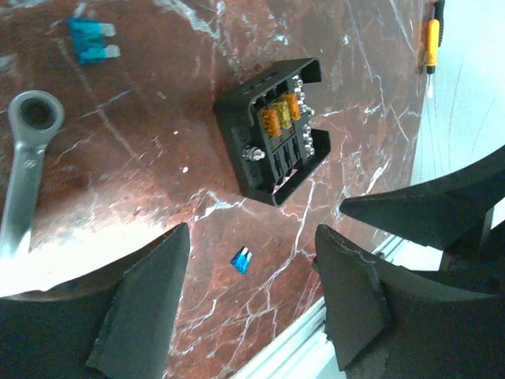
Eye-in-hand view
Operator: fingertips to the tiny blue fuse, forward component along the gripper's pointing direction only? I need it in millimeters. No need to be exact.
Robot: 37 mm
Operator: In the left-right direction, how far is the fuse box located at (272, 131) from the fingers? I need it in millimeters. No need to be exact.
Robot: right 19 mm
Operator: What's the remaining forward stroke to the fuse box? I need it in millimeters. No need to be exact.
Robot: 84 mm
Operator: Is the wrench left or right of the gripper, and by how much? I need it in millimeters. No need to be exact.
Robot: left 89 mm
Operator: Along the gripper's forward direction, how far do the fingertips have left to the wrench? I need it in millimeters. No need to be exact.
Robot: 7 mm
